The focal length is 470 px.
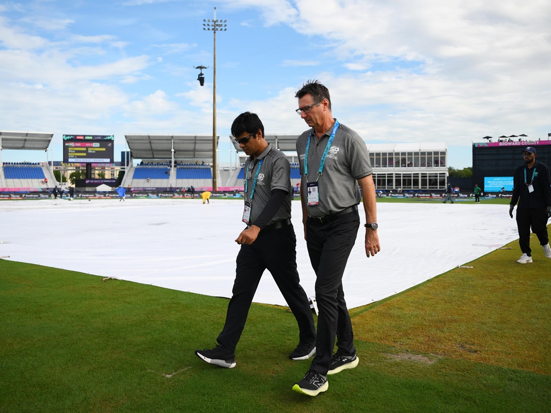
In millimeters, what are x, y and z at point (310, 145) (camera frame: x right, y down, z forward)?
(247, -437, 3318)

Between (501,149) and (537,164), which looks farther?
(501,149)

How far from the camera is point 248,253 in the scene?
11.5ft

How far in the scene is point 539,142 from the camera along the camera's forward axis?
4902cm

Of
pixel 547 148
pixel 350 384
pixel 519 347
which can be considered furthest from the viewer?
pixel 547 148

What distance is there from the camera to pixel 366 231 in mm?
3233

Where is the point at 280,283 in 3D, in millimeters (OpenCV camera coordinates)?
(36, 584, 3525)

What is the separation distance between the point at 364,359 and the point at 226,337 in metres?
1.03

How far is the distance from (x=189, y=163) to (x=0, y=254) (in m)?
63.6

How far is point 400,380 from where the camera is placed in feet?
9.88

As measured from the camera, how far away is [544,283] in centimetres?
589

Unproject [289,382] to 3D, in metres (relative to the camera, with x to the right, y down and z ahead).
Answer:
(0.09, 1.15, 3.05)

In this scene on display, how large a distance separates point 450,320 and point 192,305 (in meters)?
2.59

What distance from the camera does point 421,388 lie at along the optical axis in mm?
2878

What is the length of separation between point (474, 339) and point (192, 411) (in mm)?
2421

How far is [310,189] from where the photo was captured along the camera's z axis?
126 inches

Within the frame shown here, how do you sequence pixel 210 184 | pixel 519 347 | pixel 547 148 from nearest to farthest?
pixel 519 347, pixel 547 148, pixel 210 184

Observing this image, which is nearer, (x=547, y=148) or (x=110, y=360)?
(x=110, y=360)

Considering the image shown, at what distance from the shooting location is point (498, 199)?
42285 millimetres

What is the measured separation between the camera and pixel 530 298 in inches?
202

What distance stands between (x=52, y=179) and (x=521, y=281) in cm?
6490

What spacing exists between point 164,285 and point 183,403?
11.0 feet

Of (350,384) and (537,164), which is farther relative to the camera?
(537,164)
